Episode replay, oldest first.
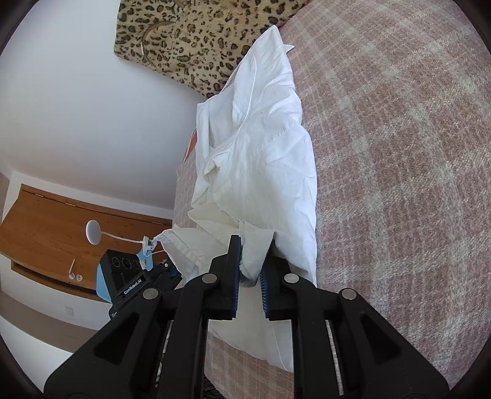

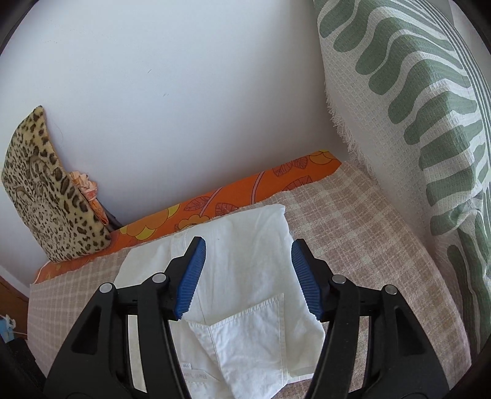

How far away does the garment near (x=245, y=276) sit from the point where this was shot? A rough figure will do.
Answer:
About 153 millimetres.
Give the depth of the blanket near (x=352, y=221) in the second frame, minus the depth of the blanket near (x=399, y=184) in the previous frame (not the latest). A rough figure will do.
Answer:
119 millimetres.
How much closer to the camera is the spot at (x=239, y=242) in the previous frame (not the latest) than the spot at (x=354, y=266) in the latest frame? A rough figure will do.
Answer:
55 millimetres.
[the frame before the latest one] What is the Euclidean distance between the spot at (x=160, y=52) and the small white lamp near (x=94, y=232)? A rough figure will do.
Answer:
About 695 millimetres.
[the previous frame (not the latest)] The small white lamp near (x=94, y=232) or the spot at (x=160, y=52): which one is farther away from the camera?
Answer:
The small white lamp near (x=94, y=232).
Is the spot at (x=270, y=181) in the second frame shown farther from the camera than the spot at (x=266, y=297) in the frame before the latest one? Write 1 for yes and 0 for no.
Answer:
1
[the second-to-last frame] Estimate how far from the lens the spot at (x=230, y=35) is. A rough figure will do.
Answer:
About 279 millimetres.
